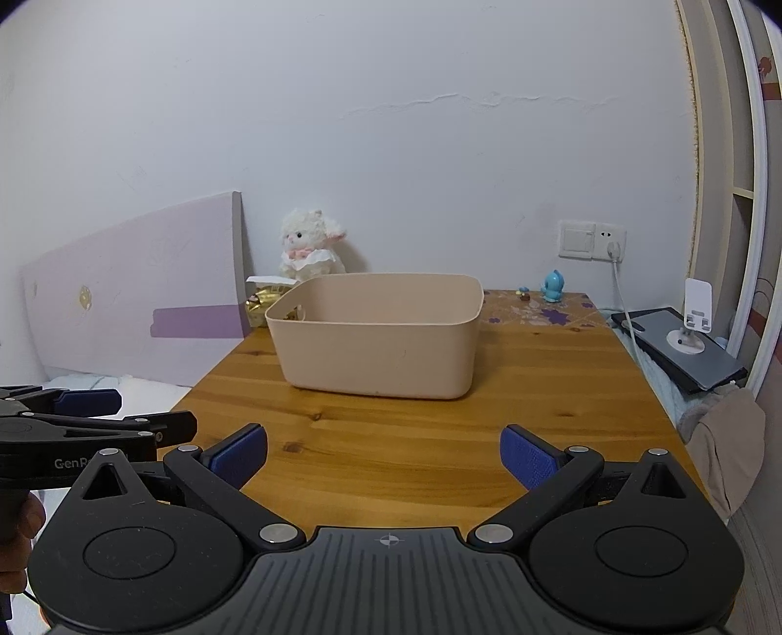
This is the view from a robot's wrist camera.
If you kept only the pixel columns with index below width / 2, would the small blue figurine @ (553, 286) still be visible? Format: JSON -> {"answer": "no"}
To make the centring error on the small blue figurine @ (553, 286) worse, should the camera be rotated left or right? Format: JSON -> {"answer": "left"}
